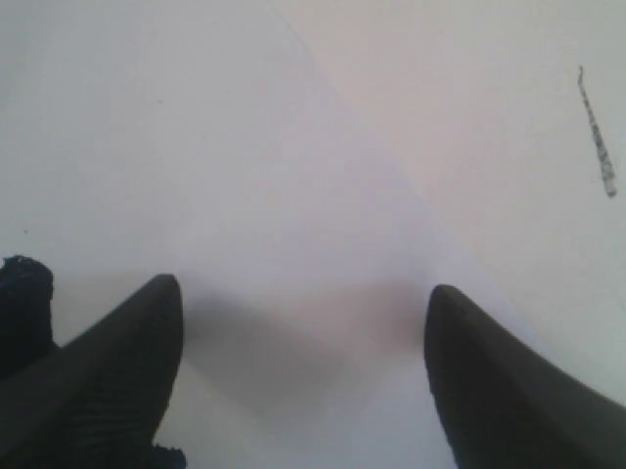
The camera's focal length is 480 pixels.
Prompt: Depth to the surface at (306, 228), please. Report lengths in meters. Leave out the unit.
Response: 0.127

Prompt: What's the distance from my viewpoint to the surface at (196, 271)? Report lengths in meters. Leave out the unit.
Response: 0.126

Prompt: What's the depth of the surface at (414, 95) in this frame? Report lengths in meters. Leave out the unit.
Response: 0.127

